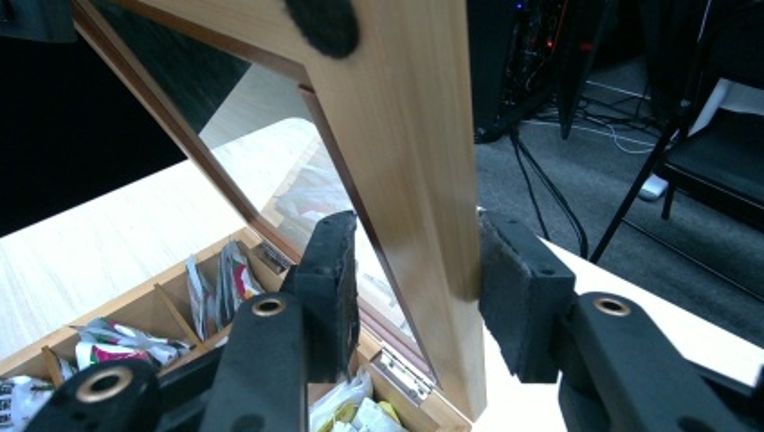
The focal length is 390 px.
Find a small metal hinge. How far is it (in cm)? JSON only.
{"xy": [406, 378], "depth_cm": 22.9}
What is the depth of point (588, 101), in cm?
209.0
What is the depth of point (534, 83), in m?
1.948
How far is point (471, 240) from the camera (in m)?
0.084
